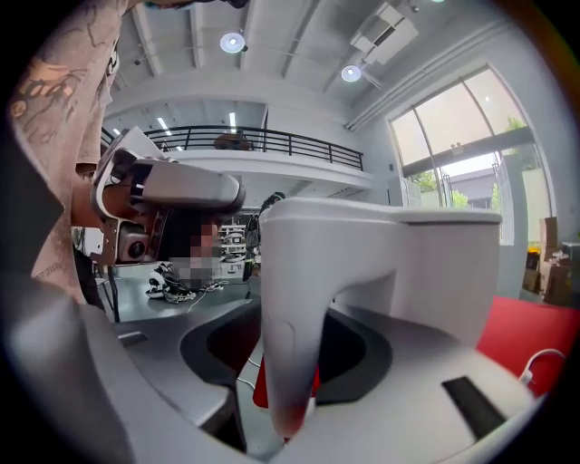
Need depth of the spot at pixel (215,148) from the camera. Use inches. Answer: The camera is 109.0 in from the spot at pixel (215,148).
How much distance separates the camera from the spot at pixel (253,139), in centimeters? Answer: Approximately 295.5 cm.
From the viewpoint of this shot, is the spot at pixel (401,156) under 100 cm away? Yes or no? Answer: no
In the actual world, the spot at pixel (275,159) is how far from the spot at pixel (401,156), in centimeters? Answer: Approximately 332.0 cm.
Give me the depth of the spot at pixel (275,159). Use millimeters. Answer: 2717 mm, roughly.
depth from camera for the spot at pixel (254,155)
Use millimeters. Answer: 2582 mm or so.
